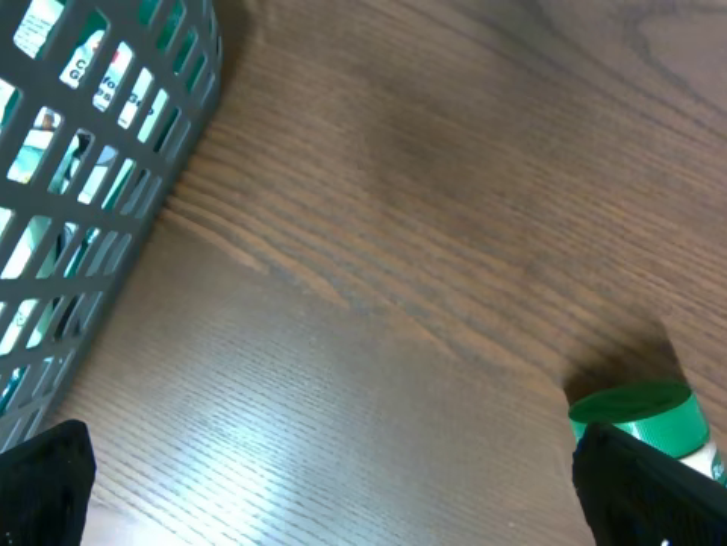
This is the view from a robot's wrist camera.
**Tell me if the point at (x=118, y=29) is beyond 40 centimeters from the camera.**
Nope.

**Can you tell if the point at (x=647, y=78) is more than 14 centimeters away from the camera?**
Yep.

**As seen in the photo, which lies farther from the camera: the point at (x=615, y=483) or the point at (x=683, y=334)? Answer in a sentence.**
The point at (x=683, y=334) is further.

